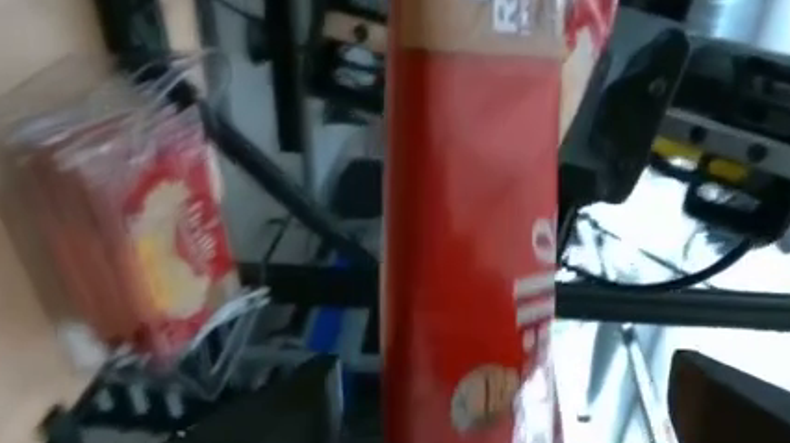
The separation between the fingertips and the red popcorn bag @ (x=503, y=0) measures 0.06 m.
